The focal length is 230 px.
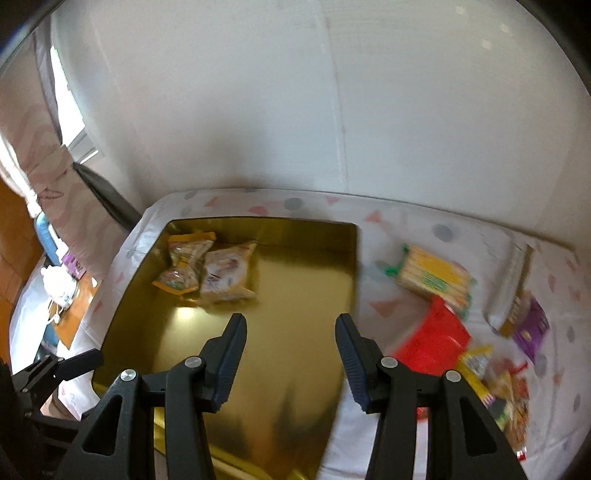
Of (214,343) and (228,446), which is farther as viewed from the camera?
(228,446)

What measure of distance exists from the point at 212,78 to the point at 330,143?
0.201m

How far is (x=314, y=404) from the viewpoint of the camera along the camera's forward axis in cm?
18.1

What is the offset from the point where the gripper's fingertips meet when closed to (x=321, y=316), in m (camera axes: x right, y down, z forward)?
(0.031, 0.026, 0.106)

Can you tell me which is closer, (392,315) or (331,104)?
(392,315)

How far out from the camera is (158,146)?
37.2 centimetres

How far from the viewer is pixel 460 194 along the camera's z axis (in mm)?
264

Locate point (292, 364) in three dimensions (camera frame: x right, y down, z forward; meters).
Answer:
(0.001, 0.107, 0.210)

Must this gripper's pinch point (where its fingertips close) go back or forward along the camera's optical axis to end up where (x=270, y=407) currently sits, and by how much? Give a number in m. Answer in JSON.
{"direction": "forward", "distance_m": 0.056}

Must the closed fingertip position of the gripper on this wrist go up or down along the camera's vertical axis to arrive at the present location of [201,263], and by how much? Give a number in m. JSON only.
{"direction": "up", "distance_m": 0.028}

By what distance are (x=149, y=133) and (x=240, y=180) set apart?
0.227m

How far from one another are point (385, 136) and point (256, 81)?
0.612ft

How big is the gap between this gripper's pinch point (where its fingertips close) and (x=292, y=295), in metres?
0.127

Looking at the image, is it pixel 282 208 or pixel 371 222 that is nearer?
pixel 371 222

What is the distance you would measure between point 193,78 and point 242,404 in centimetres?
43.3

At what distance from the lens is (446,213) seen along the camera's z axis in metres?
0.284

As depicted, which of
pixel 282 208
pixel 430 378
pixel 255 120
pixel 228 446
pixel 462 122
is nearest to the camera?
pixel 430 378

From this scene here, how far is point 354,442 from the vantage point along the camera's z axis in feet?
0.490

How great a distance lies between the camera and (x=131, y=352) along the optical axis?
23.9cm

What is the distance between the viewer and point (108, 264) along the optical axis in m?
0.406

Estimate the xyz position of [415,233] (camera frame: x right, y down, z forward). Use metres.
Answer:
(0.167, -0.031, 0.272)

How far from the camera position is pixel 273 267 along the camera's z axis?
284 mm

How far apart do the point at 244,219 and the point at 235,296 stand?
0.094m

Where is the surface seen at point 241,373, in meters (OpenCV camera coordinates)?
(-0.051, 0.122, 0.212)

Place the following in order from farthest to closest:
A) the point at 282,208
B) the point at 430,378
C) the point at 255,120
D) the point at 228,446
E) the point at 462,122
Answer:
the point at 282,208, the point at 255,120, the point at 462,122, the point at 228,446, the point at 430,378

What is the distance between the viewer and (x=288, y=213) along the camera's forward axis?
340mm

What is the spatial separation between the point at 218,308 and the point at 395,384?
0.237 meters
